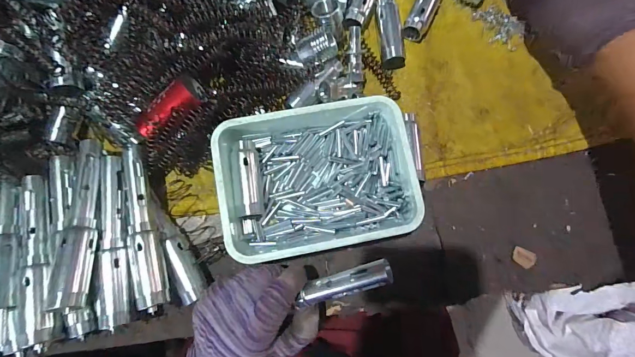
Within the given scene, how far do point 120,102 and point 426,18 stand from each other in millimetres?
308

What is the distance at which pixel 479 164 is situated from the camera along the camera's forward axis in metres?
0.332

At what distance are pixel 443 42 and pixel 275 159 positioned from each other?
8.85 inches

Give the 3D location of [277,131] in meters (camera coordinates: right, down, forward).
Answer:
(-0.039, -0.046, 0.315)

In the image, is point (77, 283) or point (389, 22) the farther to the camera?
point (389, 22)

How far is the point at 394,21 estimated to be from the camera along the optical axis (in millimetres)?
332

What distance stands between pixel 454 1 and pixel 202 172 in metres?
0.330

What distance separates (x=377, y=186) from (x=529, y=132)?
182 millimetres

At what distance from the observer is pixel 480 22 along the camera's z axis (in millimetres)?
355

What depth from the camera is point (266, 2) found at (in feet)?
0.986

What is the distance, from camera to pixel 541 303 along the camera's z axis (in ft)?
2.436

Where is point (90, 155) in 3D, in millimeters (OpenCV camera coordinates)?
(-198, -20, 281)

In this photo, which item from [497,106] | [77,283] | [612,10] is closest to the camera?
[77,283]

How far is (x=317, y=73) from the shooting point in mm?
313

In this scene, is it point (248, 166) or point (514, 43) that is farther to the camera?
point (514, 43)

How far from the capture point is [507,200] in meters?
0.335

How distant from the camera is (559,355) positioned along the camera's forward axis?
2.435 ft

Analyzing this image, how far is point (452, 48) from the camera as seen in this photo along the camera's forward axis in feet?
1.159

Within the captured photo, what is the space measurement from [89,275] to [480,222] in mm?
353

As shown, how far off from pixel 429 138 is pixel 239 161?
0.194 m

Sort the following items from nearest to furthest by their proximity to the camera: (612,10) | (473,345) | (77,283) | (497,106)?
(77,283), (612,10), (497,106), (473,345)

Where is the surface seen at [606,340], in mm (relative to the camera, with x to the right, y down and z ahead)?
(601, 336, 669)

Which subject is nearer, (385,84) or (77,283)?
(77,283)
